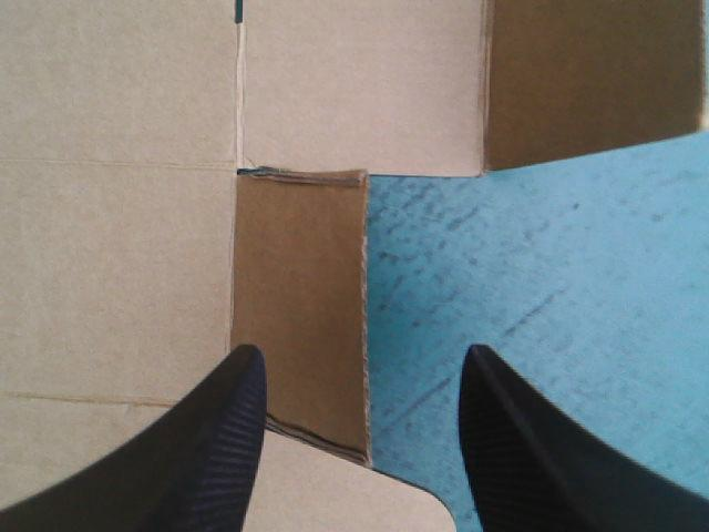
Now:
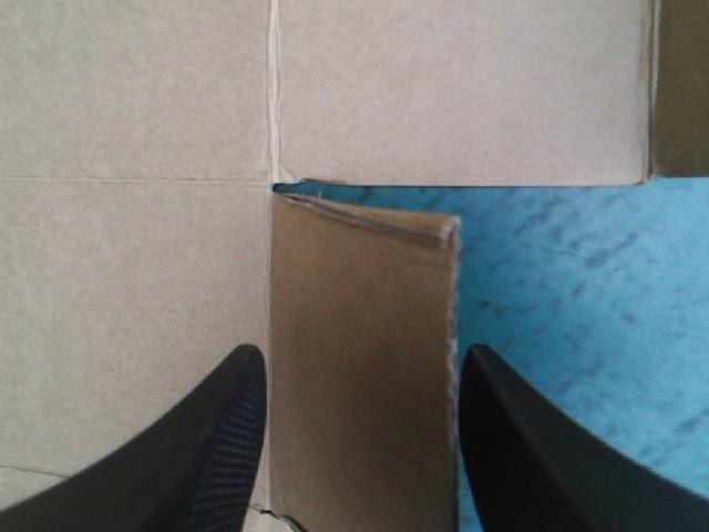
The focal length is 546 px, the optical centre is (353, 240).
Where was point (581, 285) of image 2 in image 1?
[444, 241]
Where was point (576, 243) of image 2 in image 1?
[441, 214]
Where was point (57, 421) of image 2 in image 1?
[51, 352]
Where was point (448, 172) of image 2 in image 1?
[360, 165]
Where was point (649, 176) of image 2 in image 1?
[484, 171]
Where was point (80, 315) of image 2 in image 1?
[77, 267]
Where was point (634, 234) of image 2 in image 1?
[476, 208]
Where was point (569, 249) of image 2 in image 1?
[437, 218]
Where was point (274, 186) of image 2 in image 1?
[238, 171]
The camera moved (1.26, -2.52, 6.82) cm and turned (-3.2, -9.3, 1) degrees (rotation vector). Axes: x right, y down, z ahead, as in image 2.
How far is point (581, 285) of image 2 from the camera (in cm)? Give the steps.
Same point in image 1: (444, 241)
Lens distortion: small
Corrected for the turn = (444, 241) rotated by (3.2, 9.3, -1) degrees = (538, 207)
Parallax in y = 207 - 285 = -78 px
Pixels from centre = 207 - 240 = -33 px
Depth = (focal length · move down - pixels from centre · move ahead) / parallax = (546 · (-2.52) - (-33) · 6.82) / (-78) = (-1375.92 - (-225.06)) / (-78) = -1150.86 / (-78) = 14.8 cm
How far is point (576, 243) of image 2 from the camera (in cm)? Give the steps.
Same point in image 1: (441, 214)
Lens distortion: small
Corrected for the turn = (441, 214) rotated by (3.2, 9.3, -1) degrees = (535, 179)
Parallax in y = 179 - 243 = -64 px
Pixels from centre = 179 - 240 = -61 px
Depth = (focal length · move down - pixels from centre · move ahead) / parallax = (546 · (-2.52) - (-61) · 6.82) / (-64) = (-1375.92 - (-416.02)) / (-64) = -959.9 / (-64) = 15.0 cm
